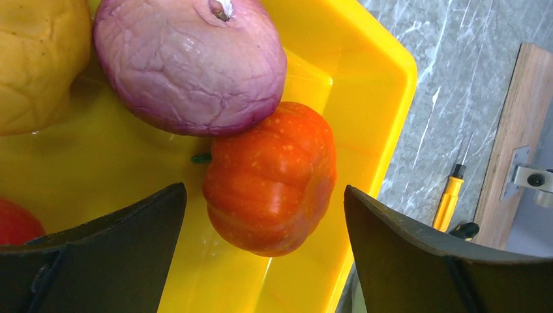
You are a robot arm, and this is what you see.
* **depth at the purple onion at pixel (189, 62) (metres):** 0.092
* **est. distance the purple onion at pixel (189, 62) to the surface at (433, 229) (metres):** 0.096
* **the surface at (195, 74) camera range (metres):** 0.093
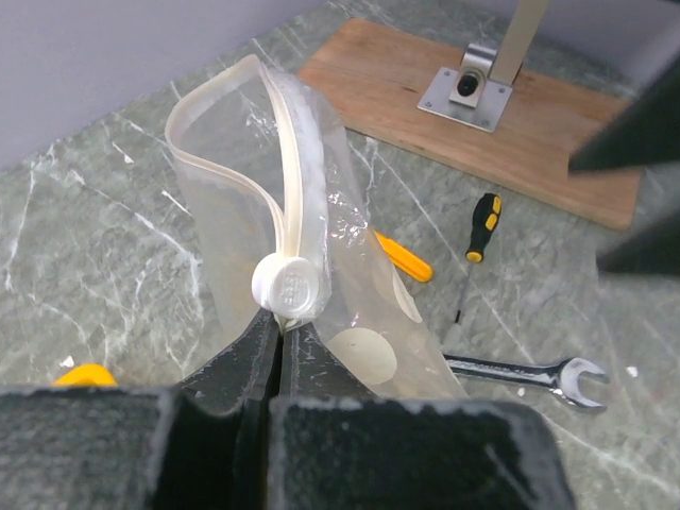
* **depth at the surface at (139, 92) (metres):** 0.590
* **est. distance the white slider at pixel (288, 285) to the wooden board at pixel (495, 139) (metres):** 0.505
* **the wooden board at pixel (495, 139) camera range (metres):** 0.567
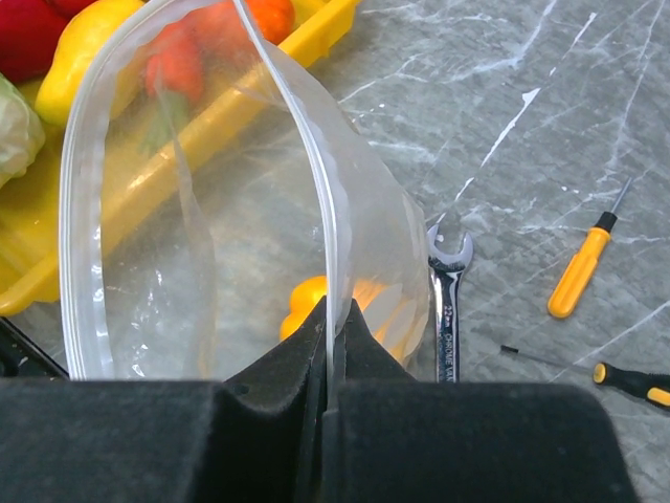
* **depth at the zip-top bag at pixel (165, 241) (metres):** 0.356
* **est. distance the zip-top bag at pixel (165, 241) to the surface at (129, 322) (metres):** 0.065
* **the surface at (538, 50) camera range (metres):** 0.416
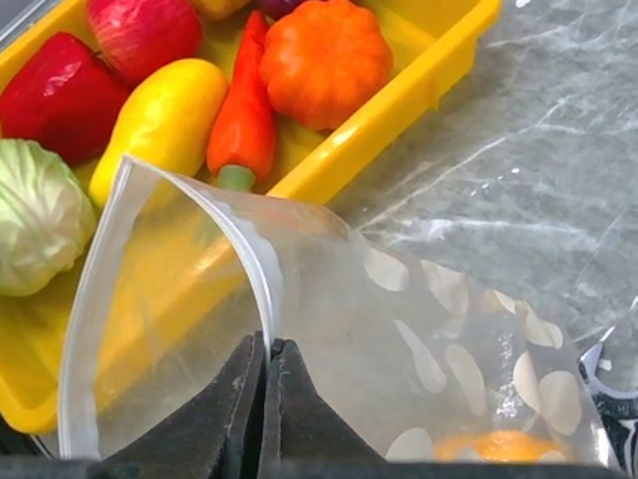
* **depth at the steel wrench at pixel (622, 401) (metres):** 0.336
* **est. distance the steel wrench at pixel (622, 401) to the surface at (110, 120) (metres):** 0.357
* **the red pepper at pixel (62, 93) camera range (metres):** 0.423
